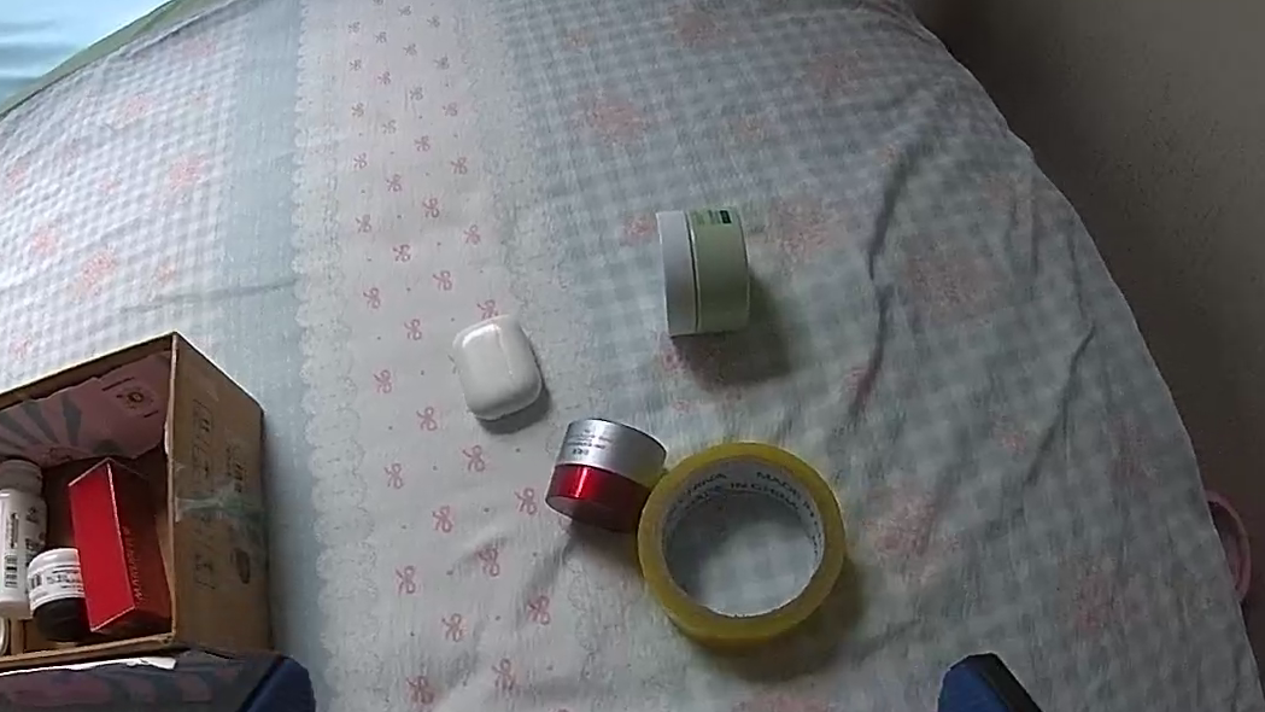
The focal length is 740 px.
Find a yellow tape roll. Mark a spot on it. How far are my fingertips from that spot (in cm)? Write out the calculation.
Where the fingertips would meet: at (628, 655), depth ≈ 12.9 cm
Yellow tape roll: at (731, 467), depth ≈ 35.9 cm
Ahead = object depth - fingertip depth = 35.9 - 12.9 = 23.0 cm
Right of the fingertips ≈ 5.2 cm
Down from the fingertips ≈ -2.8 cm
Distance = sqrt(ahead^2 + right^2 + down^2) = sqrt(23.0^2 + 5.2^2 + (-2.8)^2) = 23.7 cm
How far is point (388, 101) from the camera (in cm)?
50.5
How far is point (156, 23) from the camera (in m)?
0.60
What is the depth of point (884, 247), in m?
0.41
